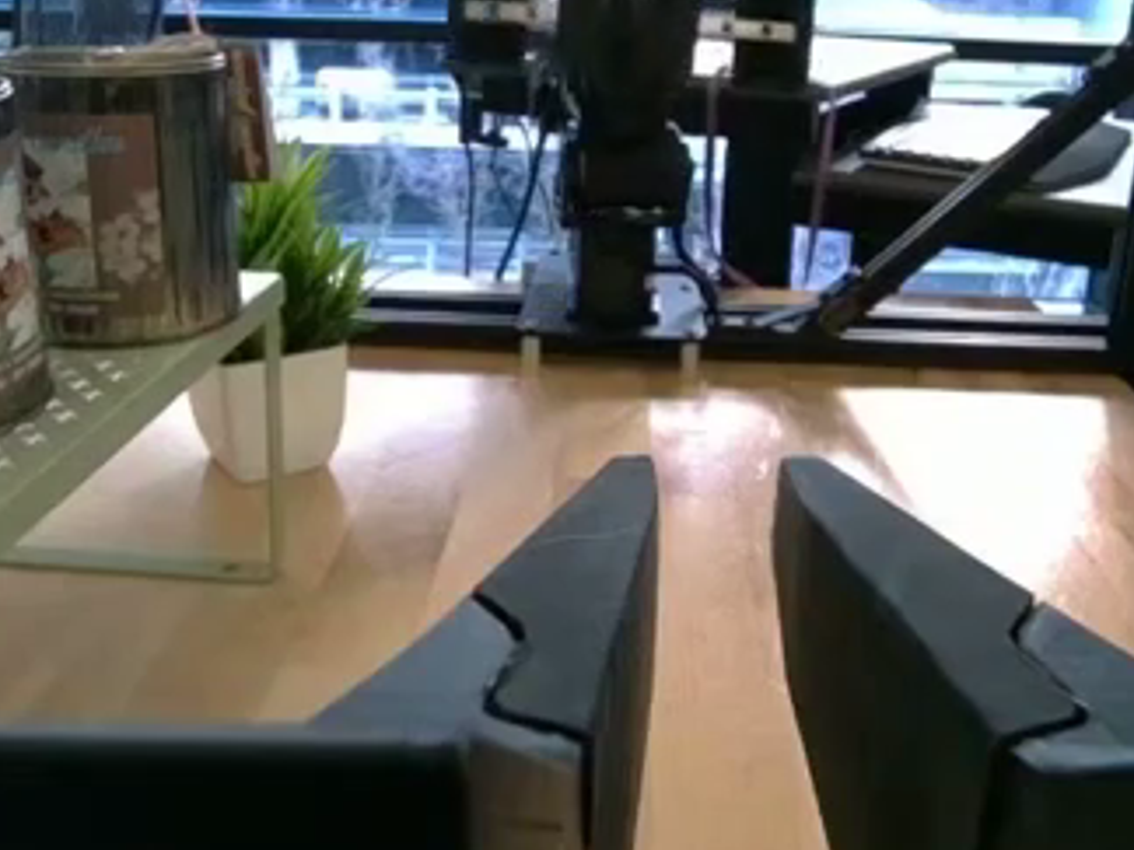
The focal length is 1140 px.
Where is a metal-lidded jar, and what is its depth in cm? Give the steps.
Location: (124, 106)
Edges: (106, 51), (125, 345)
Size in the image = sqrt((125 - 106)**2 + (345 - 51)**2) = 295 px
Actual size ~ 9.4 cm
Depth = focal length * actual size / size in the image = 1140 * 9.4 / 295 = 36.3 cm
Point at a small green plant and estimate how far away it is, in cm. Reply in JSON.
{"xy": [295, 246], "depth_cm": 55.7}
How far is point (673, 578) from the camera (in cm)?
50.6
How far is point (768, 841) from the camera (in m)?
0.357
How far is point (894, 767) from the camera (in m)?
0.072
